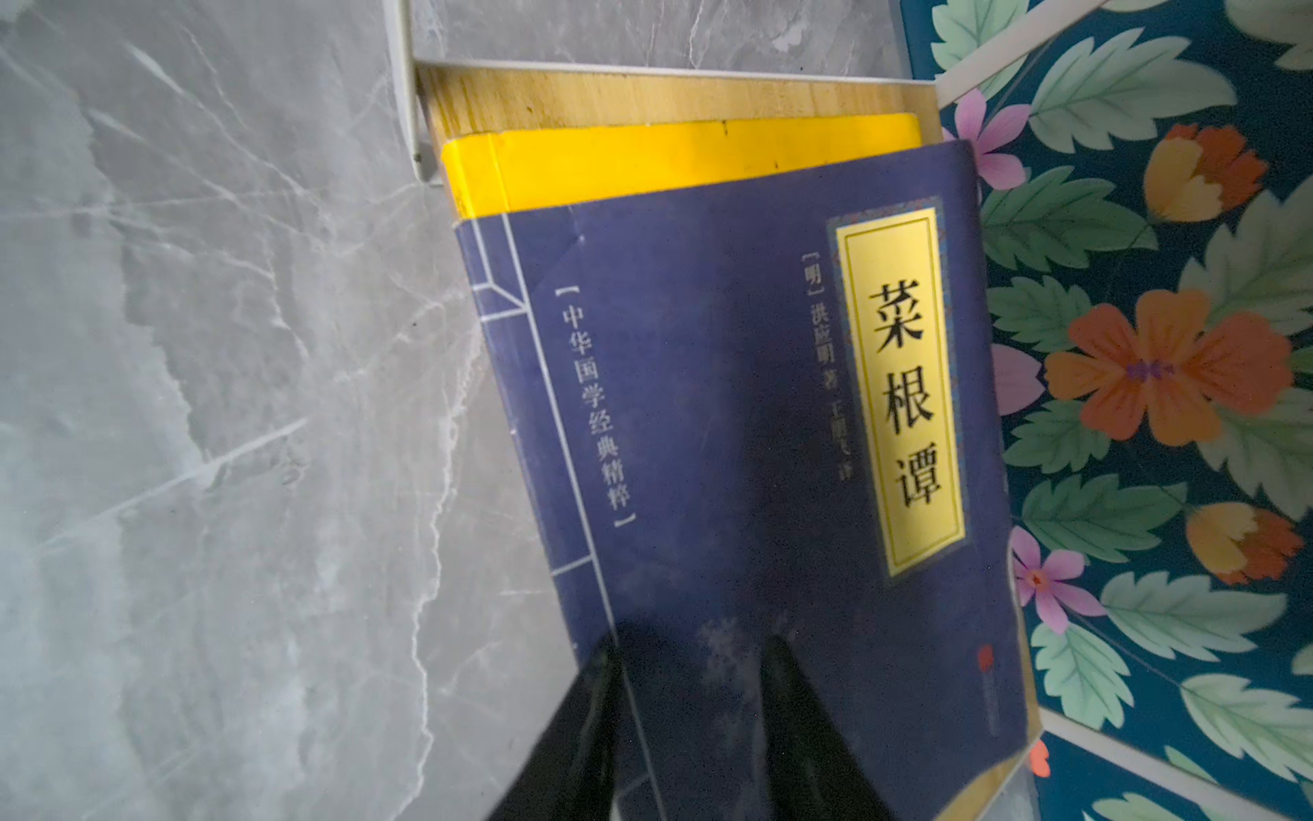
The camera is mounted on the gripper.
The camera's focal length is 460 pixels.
How far apart are the yellow book at 549,166 and the navy book at 740,337 in real space, point to point (cm)?
5.6
Estimate the physical length of the yellow label at 891,246 from the picture. I need it in cm.
9.2
How far does the yellow label at 891,246 lie from the point of view of this shot (cm)?
12.2
